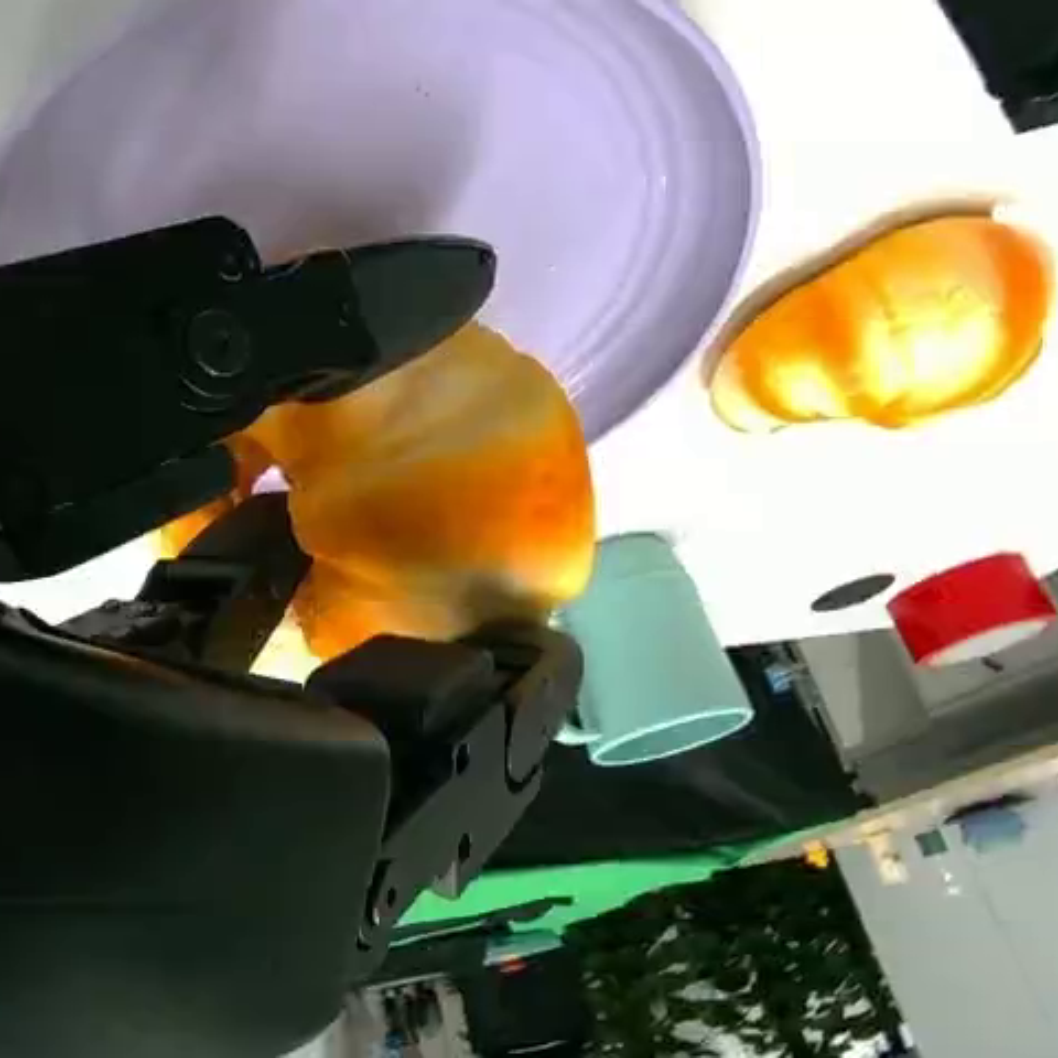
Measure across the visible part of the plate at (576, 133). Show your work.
Real span ≈ 16.2 cm
Edges: (73, 69), (745, 251)
Apparent span = sqrt((745 - 73)^2 + (251 - 69)^2) = 696 px
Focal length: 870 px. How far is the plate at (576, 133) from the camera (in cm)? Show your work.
Distance from the camera = focal length * real span / apparent span = 870 * 16.2 / 696 = 20.2 cm
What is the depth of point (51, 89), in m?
0.17
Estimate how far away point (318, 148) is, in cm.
19.2
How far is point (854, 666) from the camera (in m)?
2.04
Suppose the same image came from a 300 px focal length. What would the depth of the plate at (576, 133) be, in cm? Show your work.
Distance from the camera = focal length * real span / apparent span = 300 * 16.2 / 696 = 7.0 cm
